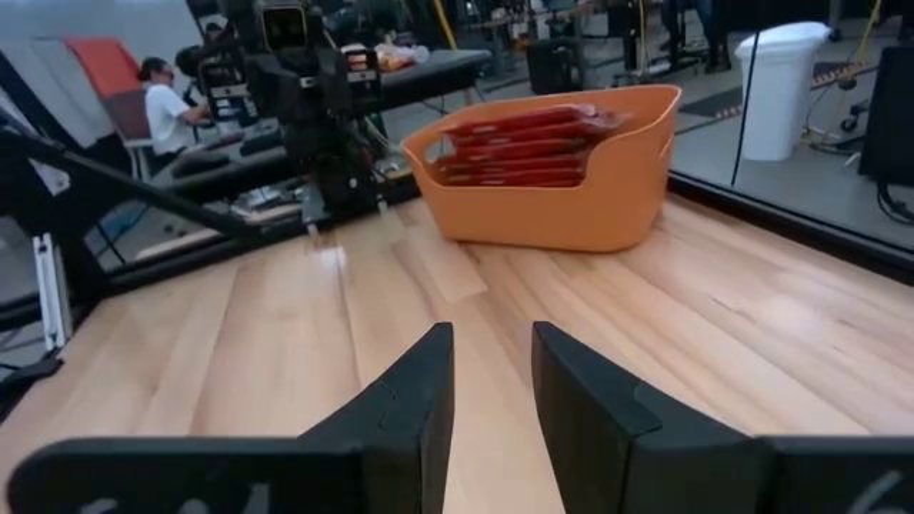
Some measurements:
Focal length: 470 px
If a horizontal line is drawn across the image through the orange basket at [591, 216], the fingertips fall below it.
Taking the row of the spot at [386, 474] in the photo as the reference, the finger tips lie above it.
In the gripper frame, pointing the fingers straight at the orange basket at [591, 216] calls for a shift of 11.5 centimetres right and 5.6 centimetres down.
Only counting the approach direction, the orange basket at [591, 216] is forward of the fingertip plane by 31.4 centimetres.
